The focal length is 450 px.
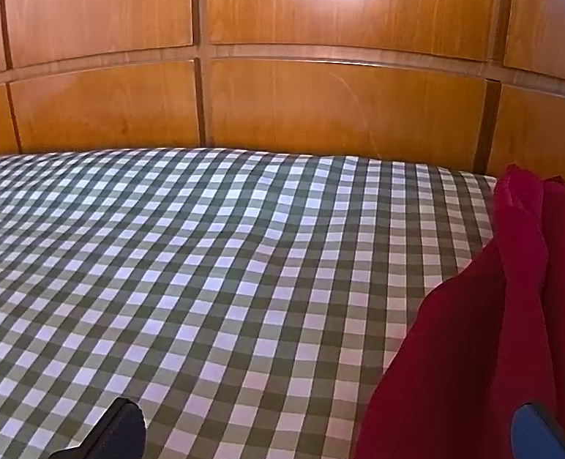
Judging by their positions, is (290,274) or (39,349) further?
(290,274)

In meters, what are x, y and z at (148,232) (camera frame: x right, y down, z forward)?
(-0.131, 0.001, 0.429)

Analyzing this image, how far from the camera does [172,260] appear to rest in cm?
38.6

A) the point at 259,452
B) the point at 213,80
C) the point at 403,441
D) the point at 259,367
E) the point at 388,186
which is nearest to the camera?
the point at 403,441

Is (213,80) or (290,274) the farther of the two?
(213,80)

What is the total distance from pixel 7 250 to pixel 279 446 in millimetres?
358

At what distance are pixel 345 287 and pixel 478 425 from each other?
174 mm

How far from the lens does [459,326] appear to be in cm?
24.5

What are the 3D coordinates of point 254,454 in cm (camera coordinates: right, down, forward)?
(-1.8, 12.3, 22.5)

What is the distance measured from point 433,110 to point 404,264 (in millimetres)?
282

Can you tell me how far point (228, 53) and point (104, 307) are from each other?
0.399 meters

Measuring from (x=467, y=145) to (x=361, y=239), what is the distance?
10.57 inches

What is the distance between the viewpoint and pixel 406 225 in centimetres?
42.8

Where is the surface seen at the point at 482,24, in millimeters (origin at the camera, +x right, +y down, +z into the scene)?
(245, -268, 490)

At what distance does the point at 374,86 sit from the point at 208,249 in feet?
1.062

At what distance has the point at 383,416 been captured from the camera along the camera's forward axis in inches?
8.14

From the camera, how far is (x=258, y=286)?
14.00 inches

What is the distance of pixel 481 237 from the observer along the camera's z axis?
0.410 metres

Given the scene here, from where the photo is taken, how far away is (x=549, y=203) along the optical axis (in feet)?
1.201

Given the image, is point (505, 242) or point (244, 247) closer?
point (505, 242)

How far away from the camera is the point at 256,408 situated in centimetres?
25.4

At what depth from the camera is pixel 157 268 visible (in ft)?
1.240

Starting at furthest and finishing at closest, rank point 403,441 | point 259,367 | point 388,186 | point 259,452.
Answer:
point 388,186 → point 259,367 → point 259,452 → point 403,441
